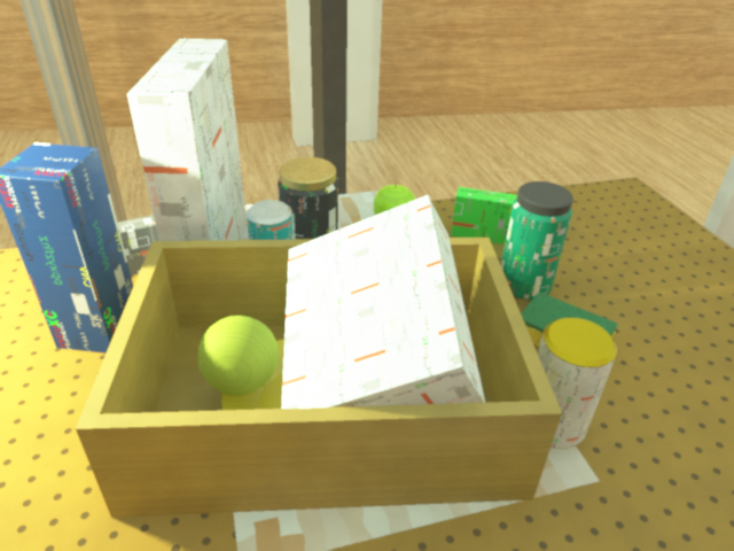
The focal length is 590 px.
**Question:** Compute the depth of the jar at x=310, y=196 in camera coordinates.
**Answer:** about 79 centimeters

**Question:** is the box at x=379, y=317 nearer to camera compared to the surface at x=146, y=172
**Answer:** yes

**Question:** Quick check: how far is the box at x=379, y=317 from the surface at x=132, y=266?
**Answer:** about 44 centimeters

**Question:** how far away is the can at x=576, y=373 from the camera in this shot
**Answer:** about 53 centimeters

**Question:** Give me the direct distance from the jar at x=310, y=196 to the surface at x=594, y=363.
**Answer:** about 42 centimeters

